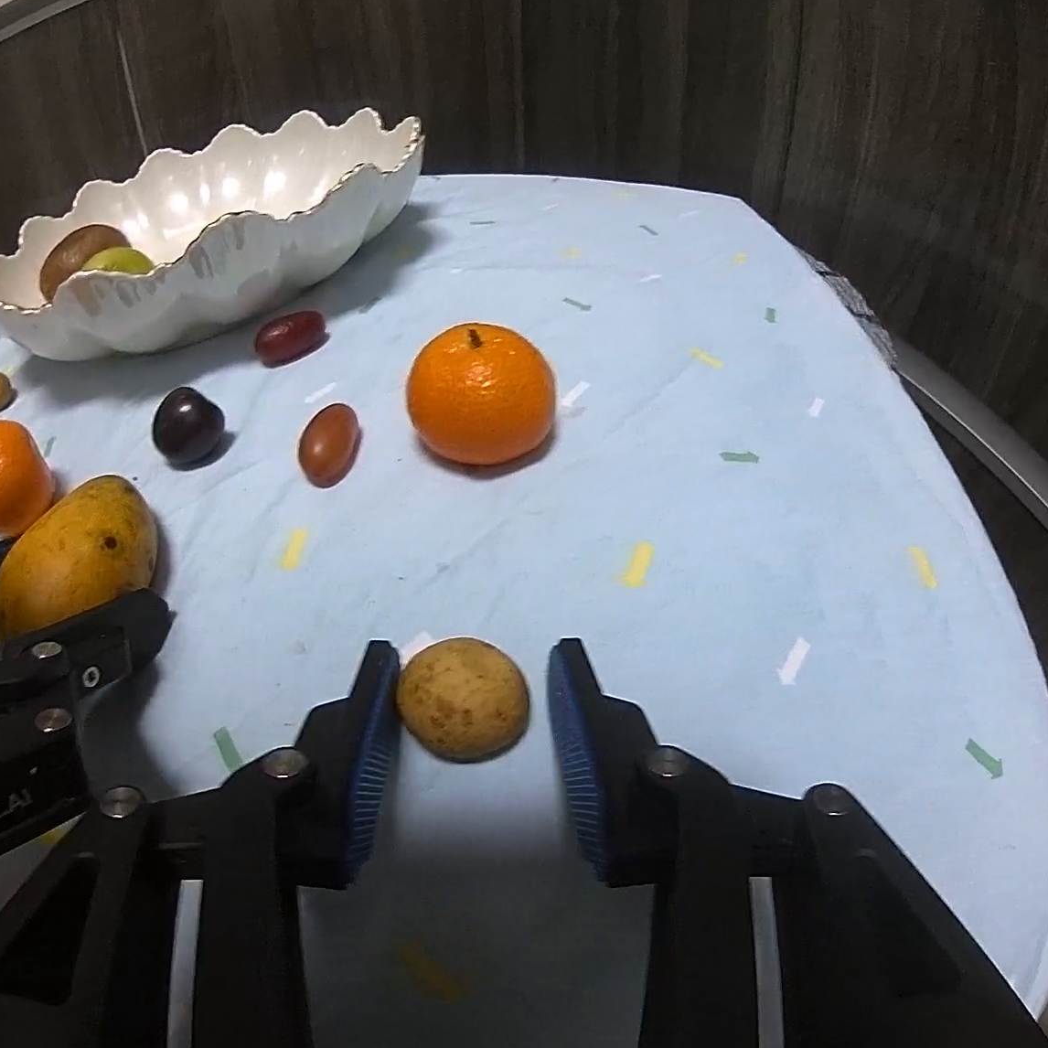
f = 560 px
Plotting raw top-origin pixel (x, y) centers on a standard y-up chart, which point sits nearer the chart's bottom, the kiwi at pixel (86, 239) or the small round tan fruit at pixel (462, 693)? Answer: the kiwi
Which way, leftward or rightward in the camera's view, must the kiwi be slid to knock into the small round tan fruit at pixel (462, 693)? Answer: rightward
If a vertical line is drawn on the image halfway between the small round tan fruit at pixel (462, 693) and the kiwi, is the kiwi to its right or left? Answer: left
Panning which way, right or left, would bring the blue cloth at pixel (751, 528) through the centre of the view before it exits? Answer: right
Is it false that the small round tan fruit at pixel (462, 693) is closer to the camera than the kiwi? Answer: no
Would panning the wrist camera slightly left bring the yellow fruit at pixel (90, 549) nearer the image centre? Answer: yes
